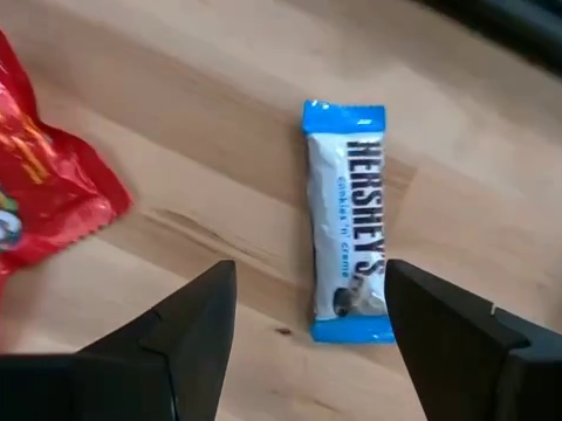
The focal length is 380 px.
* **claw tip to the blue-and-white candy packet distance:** 4.2 cm
